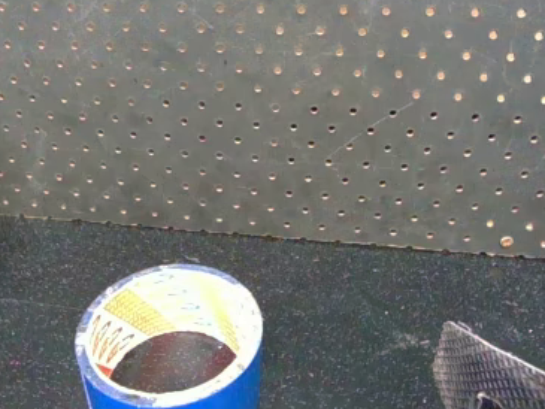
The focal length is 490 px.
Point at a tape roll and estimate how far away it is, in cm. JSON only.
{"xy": [170, 326], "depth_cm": 28.5}
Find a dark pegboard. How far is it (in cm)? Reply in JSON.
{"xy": [393, 79], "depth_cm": 31.2}
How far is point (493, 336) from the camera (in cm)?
28.9
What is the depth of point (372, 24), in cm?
30.0
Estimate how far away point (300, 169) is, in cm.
35.0
